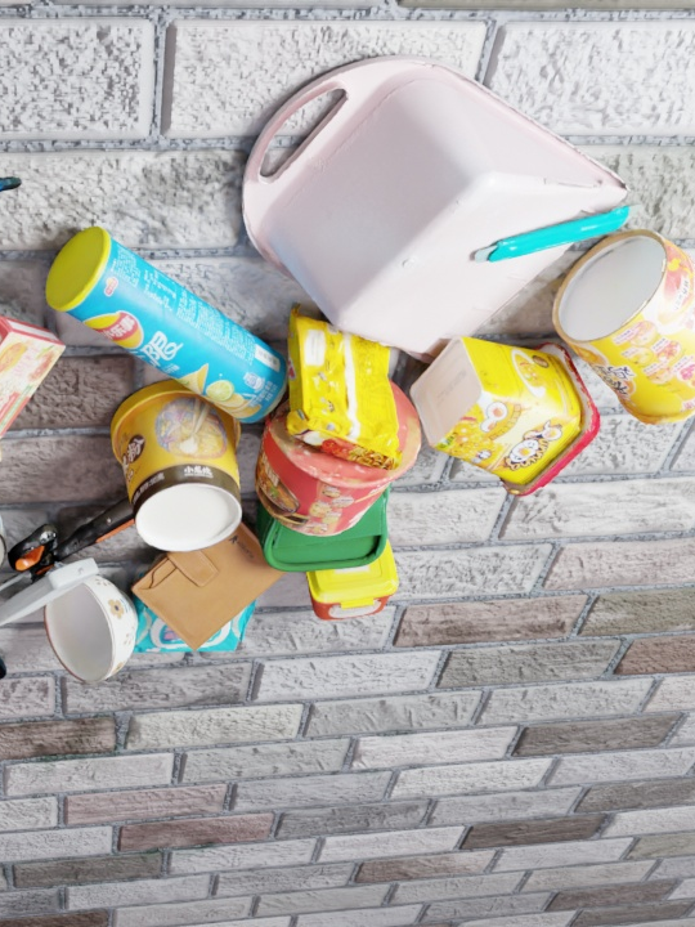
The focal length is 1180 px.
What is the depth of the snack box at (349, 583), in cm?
123.6
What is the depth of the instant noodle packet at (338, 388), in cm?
98.3
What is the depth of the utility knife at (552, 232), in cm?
91.6
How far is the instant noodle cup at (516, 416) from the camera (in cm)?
103.2
